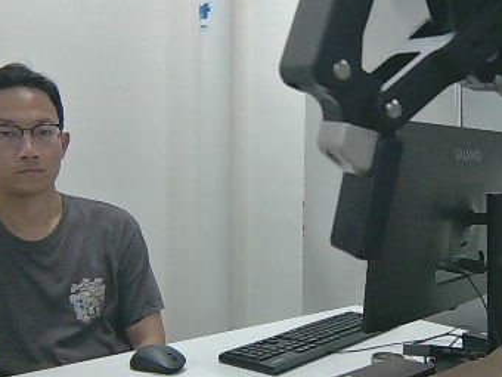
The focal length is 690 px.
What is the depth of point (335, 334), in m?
1.426
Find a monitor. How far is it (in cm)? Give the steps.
Location: (412, 218)
Opposite edges: (418, 318), (427, 124)
Span in the image = √((427 - 418)² + (318 - 124)²) = 194 px
Real span ≈ 31.5 cm
Distance from the camera = focal length · real span / span in the image = 690 · 31.5 / 194 = 112.0 cm
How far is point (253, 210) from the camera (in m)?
2.499
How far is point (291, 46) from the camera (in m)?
0.237
